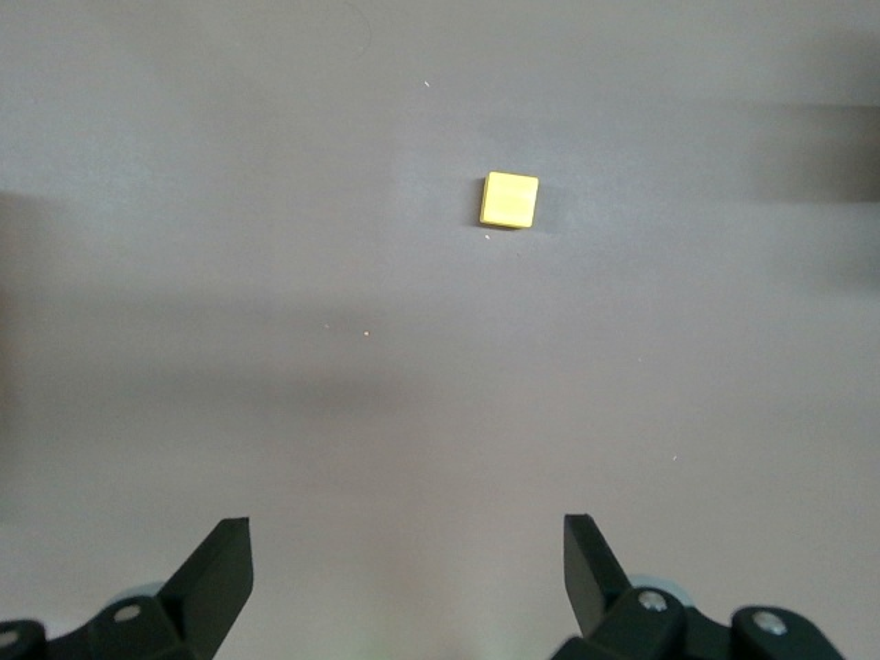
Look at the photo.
Operator: How much left-right adjustment before the fingers are lined up with the block located at (509, 201)? If it isn't there, say 'none'.
Robot: Right 8.1 centimetres
